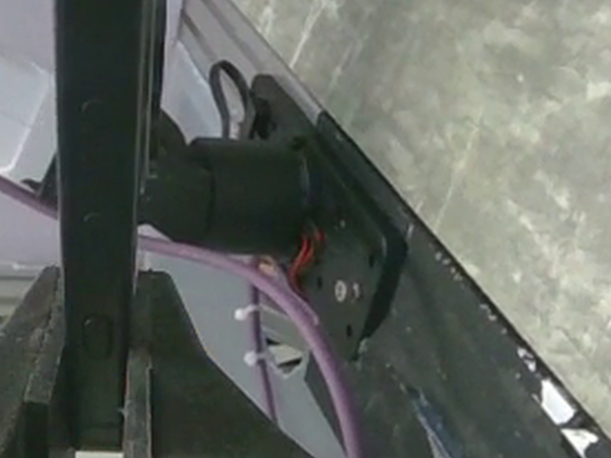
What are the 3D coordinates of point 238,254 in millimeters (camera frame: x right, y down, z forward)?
(-37, 13, 513)

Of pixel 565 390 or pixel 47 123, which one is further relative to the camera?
pixel 47 123

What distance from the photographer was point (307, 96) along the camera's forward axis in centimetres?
55.0

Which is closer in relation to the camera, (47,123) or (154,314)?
(154,314)

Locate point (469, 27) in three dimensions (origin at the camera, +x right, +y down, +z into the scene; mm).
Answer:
(65, -82, 404)

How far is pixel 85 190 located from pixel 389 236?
36.0 cm

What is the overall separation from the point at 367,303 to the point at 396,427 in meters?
0.056

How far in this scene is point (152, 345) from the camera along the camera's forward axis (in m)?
0.105

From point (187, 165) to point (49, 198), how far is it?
73 mm

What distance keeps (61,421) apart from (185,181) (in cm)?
39.2

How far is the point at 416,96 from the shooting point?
0.440 m

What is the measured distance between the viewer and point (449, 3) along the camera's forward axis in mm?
418

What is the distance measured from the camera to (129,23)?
8.1 cm

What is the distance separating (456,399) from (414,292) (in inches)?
2.05

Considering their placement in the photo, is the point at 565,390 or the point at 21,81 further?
the point at 21,81

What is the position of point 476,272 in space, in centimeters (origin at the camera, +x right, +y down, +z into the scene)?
(6.5, 1.6, 39.8)

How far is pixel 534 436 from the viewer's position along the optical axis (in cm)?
36.5

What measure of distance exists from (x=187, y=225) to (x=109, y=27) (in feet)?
1.305

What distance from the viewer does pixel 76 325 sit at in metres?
0.105

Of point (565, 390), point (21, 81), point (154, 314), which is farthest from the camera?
point (21, 81)

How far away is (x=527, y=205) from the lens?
0.369 meters

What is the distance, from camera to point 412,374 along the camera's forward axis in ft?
1.441

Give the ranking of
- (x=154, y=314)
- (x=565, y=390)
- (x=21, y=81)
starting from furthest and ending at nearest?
(x=21, y=81)
(x=565, y=390)
(x=154, y=314)
